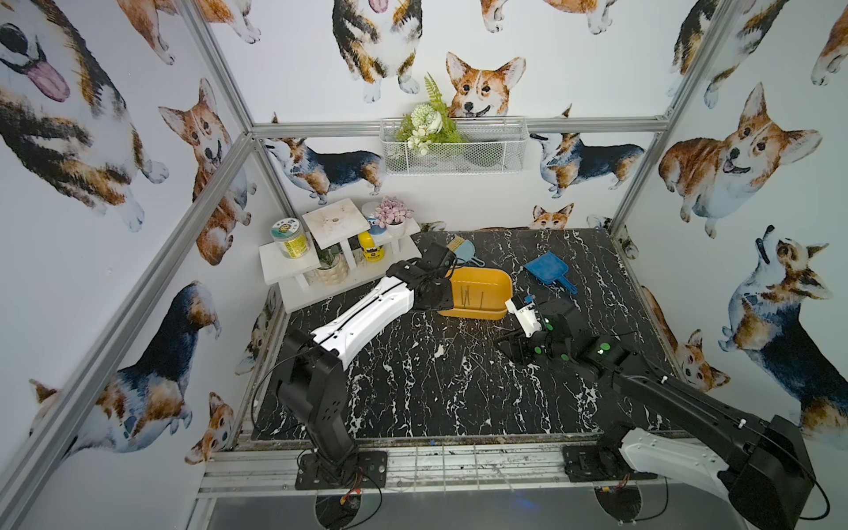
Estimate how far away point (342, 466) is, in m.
0.638
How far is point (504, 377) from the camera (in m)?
0.889
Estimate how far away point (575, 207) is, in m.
1.207
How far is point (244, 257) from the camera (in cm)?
94.8
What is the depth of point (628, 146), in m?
1.030
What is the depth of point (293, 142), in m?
0.988
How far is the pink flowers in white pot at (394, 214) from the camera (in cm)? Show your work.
Opposite edges: (384, 228), (403, 201)
True span ≈ 9.4 cm
Apparent span = √((403 − 384)² + (228 − 201)²) = 33 px
Focal length ≈ 330 px
Depth = focal length × true span / apparent span = 330 × 9.4 / 33 = 94.0 cm
